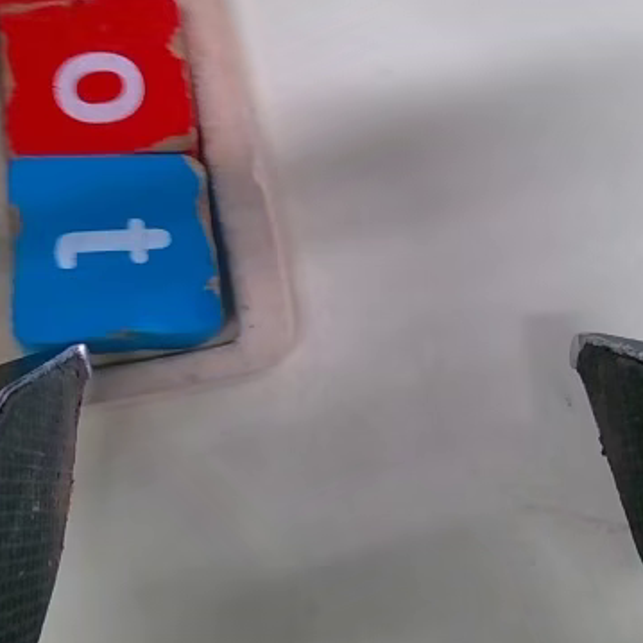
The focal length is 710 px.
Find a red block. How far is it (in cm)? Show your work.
Pixel: (95, 65)
Opposite edges: (8, 84), (187, 71)
Span in the image = √((187 - 8)² + (84 - 71)²) = 179 px
True span ≈ 3.0 cm
Distance = focal length × true span / span in the image = 710 × 3.0 / 179 = 11.9 cm
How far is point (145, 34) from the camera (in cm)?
12.2
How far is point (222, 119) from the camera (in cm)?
12.9
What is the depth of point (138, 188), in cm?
11.2
